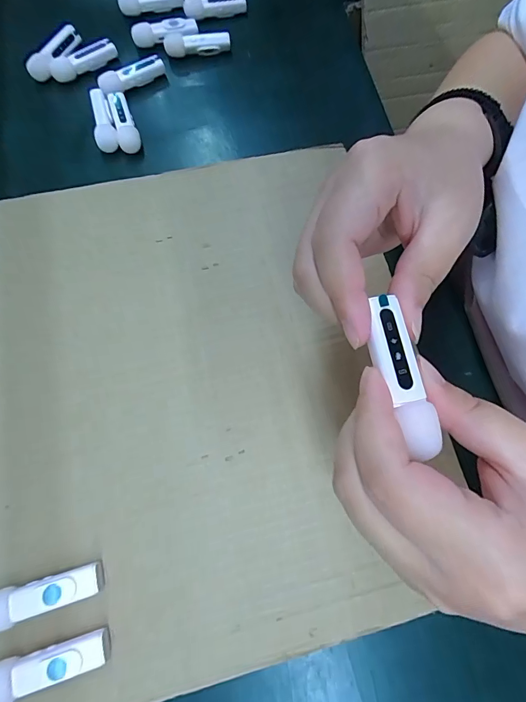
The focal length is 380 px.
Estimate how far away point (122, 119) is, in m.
0.346
